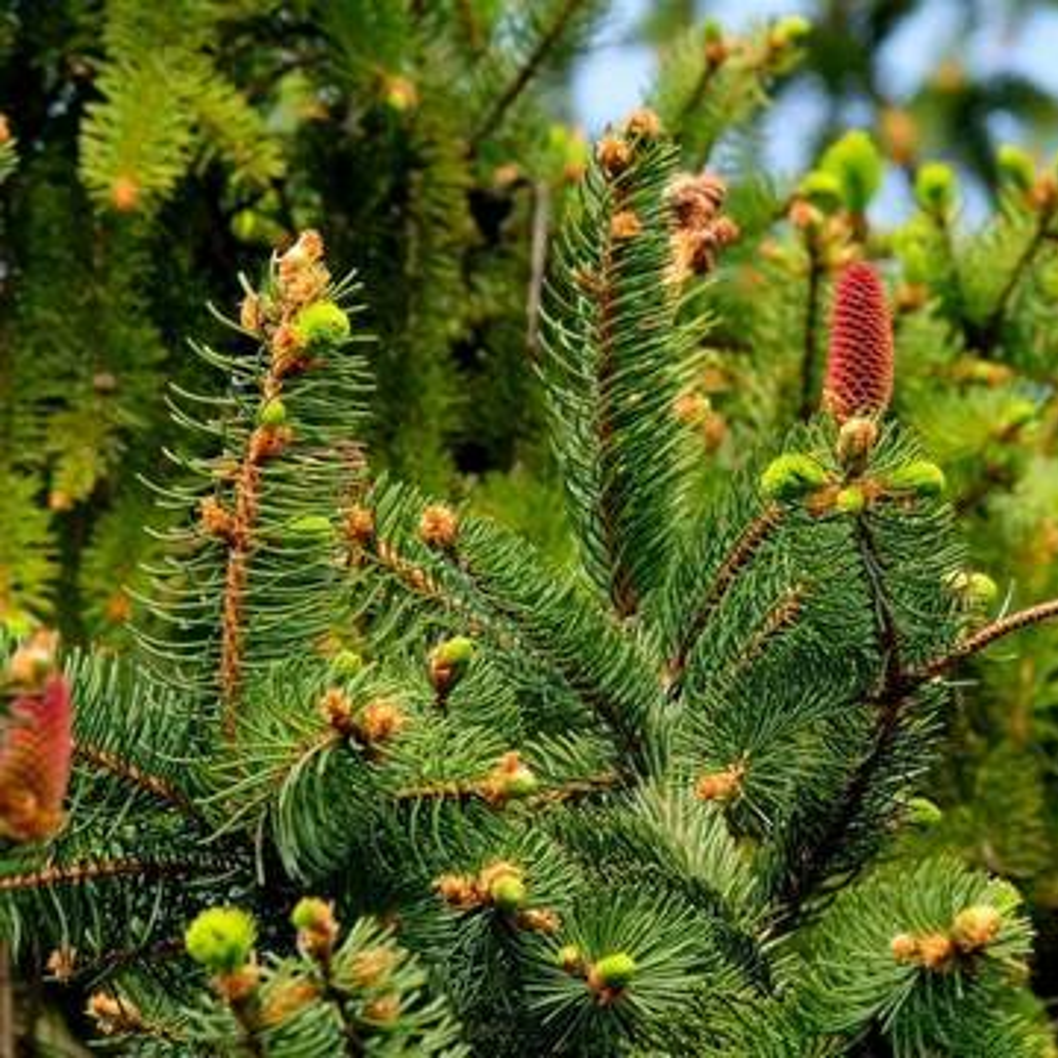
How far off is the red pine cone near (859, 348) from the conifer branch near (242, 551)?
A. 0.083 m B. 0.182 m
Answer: B
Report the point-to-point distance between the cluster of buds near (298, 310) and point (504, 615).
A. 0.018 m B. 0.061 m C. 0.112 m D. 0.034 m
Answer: C
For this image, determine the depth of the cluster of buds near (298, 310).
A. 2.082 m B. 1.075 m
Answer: B
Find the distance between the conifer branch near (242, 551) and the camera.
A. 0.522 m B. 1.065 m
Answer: B
